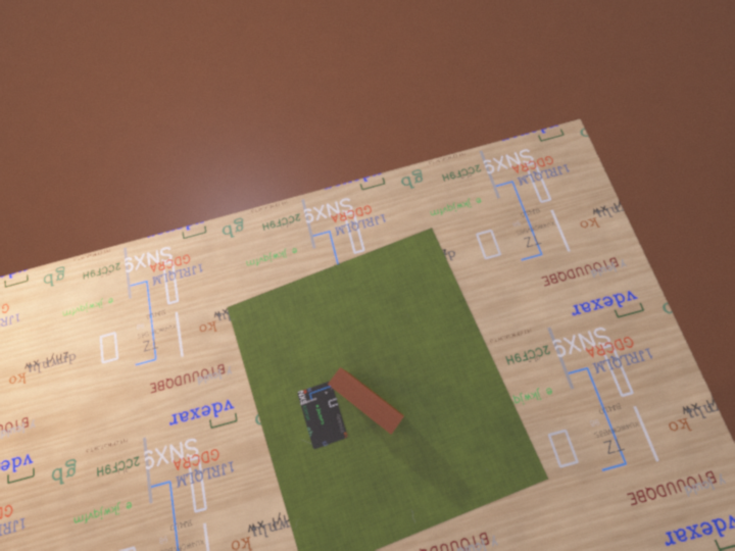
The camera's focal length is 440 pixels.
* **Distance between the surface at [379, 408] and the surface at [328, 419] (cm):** 11.5
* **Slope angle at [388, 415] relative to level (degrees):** 0
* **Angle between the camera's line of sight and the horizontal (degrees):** 73
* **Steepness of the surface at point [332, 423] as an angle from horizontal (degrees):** 0
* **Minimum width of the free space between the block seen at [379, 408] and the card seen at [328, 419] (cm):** 0.6
